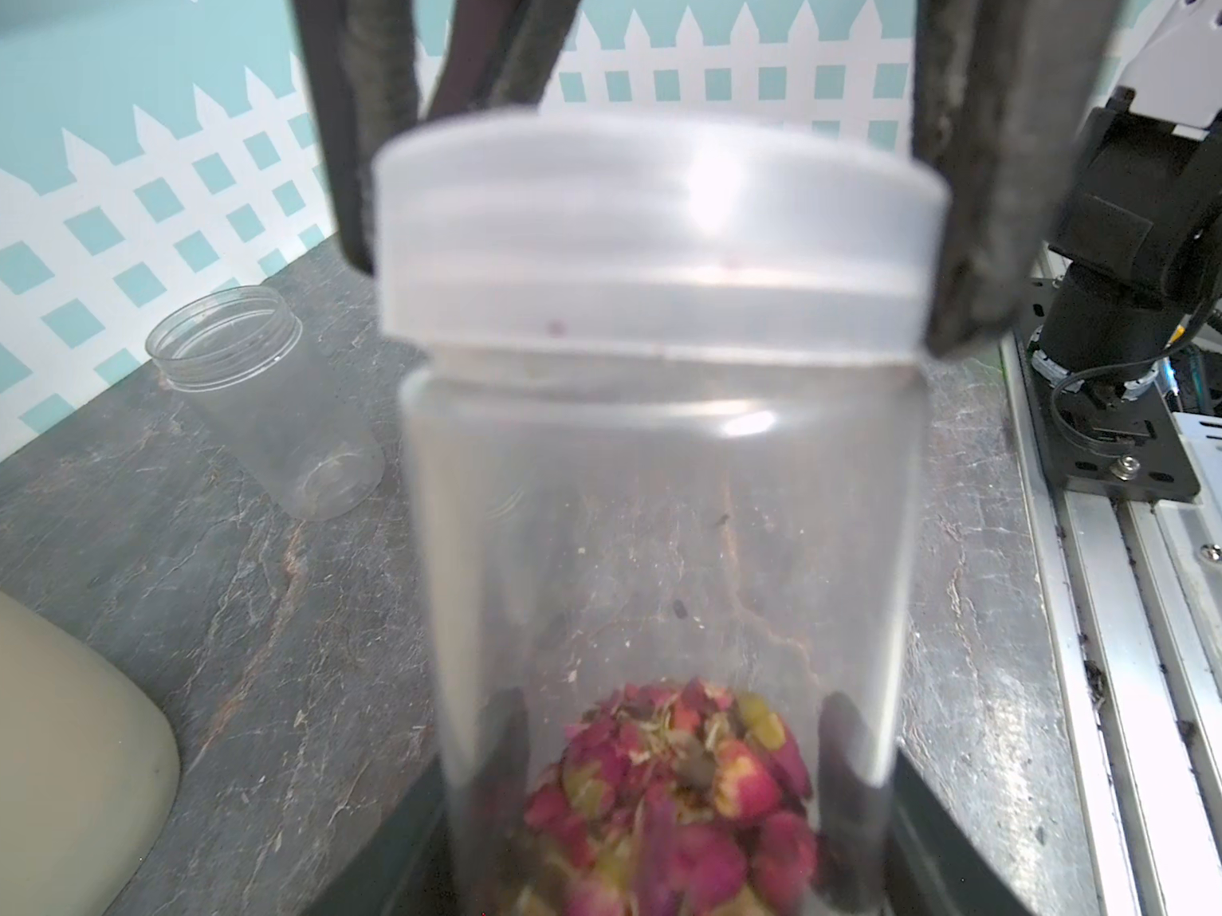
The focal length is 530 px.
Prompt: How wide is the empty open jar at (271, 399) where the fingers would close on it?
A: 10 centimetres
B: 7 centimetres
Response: B

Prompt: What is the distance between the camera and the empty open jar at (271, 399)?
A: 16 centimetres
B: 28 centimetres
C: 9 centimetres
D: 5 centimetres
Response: B

